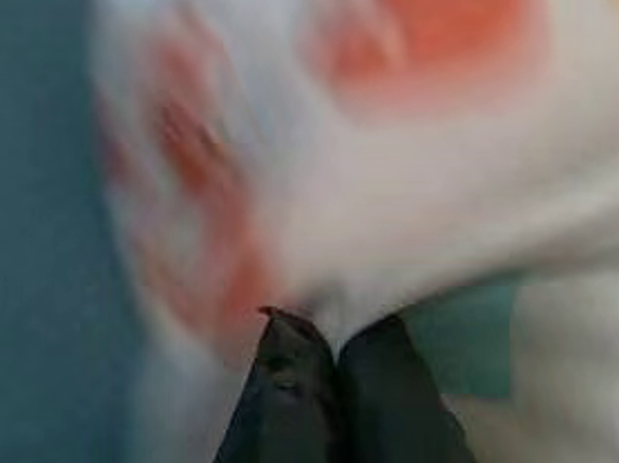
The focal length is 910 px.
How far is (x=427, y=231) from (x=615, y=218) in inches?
0.71

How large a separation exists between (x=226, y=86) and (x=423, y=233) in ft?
0.139

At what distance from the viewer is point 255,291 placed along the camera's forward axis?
0.117 metres

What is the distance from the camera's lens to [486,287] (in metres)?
0.097

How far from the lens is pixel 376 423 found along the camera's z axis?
3.15 inches

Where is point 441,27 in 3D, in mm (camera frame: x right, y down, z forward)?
(13, -20, 92)

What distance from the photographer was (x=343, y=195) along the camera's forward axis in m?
0.099

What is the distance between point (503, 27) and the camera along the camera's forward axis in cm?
8.8

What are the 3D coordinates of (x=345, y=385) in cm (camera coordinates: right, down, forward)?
(0.3, 1.5, 8.8)

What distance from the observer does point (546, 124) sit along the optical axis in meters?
0.089

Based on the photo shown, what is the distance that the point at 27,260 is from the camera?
0.187 m

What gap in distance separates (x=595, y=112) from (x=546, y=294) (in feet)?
0.063

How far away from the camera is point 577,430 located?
0.096m

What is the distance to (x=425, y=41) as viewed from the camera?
93 millimetres

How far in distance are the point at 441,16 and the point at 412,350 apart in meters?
0.033

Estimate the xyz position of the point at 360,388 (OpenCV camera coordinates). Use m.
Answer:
(0.005, 0.015, 0.085)

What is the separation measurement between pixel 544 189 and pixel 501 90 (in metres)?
0.010

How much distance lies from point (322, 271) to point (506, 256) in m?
0.020
